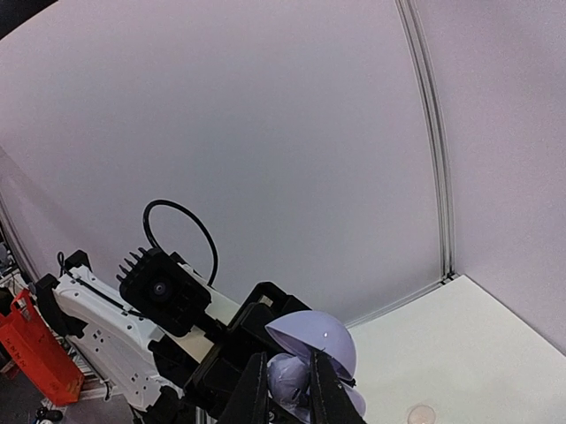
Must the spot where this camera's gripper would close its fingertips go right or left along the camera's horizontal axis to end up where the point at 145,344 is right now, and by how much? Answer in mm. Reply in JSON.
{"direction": "left", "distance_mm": 155}

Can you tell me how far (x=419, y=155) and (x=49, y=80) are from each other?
83.9cm

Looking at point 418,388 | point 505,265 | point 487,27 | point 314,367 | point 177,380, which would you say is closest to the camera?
point 314,367

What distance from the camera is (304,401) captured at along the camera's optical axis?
0.284ft

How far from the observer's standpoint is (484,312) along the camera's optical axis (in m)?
0.57

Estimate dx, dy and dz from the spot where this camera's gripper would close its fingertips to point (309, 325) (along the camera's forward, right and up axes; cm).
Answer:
(1.2, 0.8, 1.1)

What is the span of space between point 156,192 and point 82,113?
0.23 m

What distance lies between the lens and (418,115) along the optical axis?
24.65 inches

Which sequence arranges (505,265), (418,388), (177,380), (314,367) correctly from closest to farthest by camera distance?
(314,367)
(177,380)
(418,388)
(505,265)

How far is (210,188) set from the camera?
59.0 centimetres

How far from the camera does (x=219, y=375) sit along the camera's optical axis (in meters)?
0.15

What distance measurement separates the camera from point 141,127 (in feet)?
1.72

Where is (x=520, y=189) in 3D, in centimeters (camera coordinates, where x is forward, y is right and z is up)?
(44.0, 43.8, 4.0)

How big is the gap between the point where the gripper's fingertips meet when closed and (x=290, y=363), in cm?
0.6

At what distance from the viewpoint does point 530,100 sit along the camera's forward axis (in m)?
0.35

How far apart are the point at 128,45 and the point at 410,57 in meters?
0.60

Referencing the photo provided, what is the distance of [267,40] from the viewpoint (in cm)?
52.0

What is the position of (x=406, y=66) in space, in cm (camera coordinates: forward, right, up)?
(58.5, 27.3, 32.4)

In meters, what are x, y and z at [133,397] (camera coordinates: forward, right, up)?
(0.411, -0.264, -0.324)

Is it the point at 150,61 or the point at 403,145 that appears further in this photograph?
the point at 403,145

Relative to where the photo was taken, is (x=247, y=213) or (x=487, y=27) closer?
(x=487, y=27)

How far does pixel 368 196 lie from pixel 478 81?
0.35m

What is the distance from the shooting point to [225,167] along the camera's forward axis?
1.912ft

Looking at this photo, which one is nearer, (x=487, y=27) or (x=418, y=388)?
(x=487, y=27)

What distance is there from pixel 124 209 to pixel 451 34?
75.1 centimetres

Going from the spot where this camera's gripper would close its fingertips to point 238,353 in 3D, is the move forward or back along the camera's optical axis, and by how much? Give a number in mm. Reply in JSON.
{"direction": "forward", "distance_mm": 77}

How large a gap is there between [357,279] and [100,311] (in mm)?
589
